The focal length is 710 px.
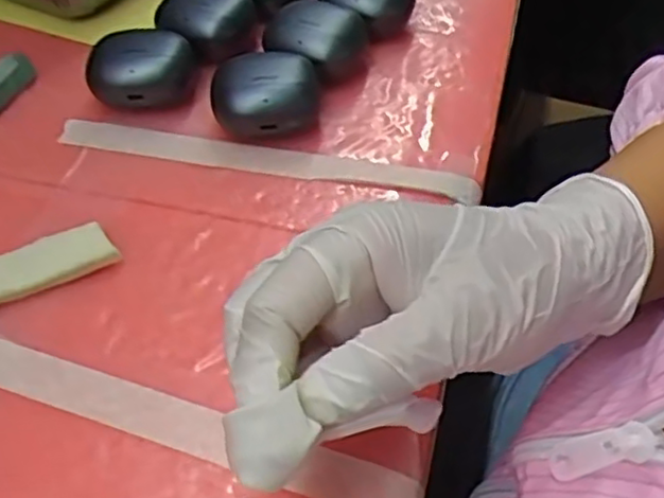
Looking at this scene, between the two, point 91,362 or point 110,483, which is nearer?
point 110,483

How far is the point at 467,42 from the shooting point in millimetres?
434

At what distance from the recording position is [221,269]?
31.7 centimetres

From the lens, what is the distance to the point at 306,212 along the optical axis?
0.340 m

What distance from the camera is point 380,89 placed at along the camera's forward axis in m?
0.399

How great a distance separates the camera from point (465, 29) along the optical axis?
17.53 inches

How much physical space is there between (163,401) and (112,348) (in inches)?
1.33

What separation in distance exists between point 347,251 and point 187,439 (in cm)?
11.1

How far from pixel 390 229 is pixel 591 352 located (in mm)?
108

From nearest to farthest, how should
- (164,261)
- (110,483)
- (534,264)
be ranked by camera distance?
(534,264), (110,483), (164,261)

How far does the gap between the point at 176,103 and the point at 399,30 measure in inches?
5.59

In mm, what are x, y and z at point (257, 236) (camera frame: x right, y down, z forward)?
(-35, -6, 329)

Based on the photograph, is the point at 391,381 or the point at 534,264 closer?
the point at 391,381

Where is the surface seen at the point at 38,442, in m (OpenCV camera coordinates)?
(-0.111, 0.073, 0.267)

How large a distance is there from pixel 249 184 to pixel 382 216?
0.495 ft

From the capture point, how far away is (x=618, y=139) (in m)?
0.345

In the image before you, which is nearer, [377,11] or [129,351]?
[129,351]

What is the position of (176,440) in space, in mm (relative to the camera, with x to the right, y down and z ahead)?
(-58, 72, 266)

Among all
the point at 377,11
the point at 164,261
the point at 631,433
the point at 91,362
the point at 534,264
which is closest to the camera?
the point at 631,433

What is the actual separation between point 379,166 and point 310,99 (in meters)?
0.051

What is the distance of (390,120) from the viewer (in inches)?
15.03

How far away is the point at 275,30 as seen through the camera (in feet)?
1.306

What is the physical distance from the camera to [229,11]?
0.406m
